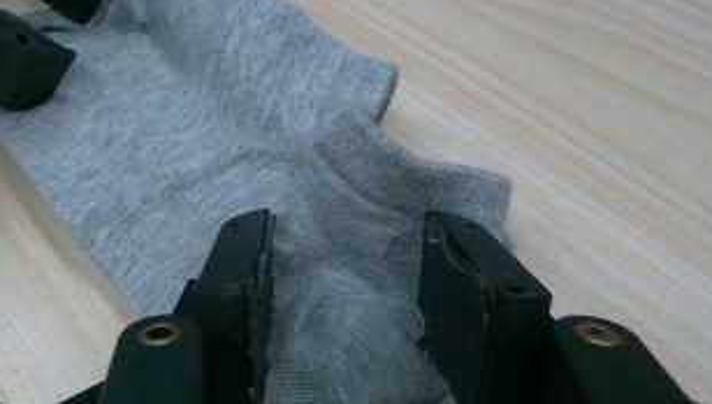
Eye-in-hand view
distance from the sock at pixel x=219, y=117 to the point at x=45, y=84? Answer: 40mm
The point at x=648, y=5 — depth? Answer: 175mm
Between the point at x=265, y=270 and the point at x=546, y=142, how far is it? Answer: 96mm
